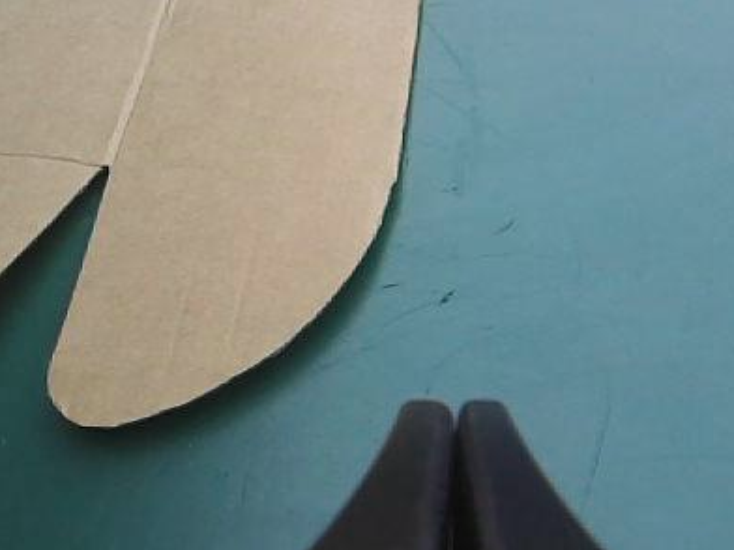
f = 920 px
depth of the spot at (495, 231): 0.305m
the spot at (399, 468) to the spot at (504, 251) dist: 0.208m
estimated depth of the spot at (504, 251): 0.301m
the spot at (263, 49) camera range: 0.349m
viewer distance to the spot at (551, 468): 0.266m
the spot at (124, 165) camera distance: 0.327m
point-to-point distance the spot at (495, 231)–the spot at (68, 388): 0.141m
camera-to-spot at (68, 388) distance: 0.289m
